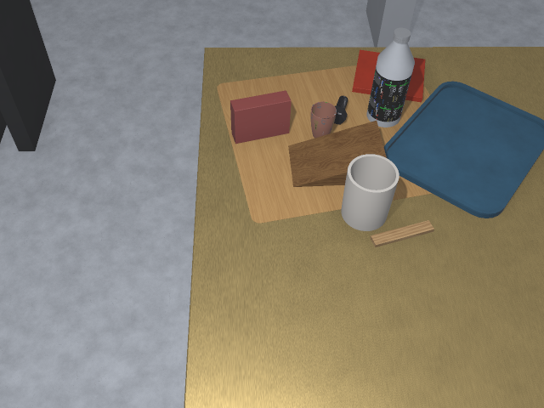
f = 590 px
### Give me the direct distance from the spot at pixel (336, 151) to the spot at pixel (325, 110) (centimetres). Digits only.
10.0

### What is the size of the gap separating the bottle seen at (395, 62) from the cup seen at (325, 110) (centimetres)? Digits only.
8.6

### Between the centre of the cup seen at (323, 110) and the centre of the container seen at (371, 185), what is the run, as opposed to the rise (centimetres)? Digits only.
20.8

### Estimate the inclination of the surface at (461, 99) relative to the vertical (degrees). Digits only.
90

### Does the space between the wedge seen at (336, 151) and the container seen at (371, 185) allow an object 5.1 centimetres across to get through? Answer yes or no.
No.

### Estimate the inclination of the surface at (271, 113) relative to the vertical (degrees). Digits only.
0

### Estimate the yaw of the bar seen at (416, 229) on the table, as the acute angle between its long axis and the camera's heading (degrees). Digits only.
70

